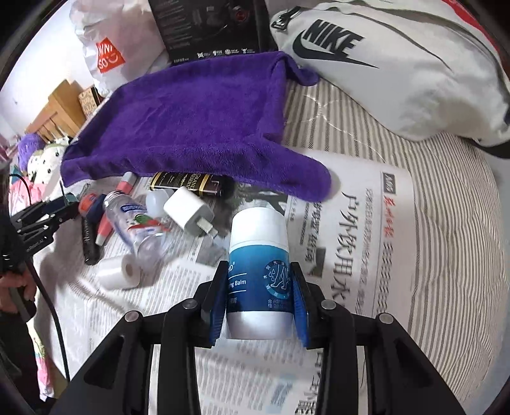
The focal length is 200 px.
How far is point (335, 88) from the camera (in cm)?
22.1
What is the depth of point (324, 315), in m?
0.068
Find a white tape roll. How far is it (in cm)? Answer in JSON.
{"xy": [117, 273], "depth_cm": 12.0}
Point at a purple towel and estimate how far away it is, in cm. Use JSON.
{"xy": [207, 116], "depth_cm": 20.9}
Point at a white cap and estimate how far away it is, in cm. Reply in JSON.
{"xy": [255, 225], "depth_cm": 10.4}
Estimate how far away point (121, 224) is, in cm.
12.7
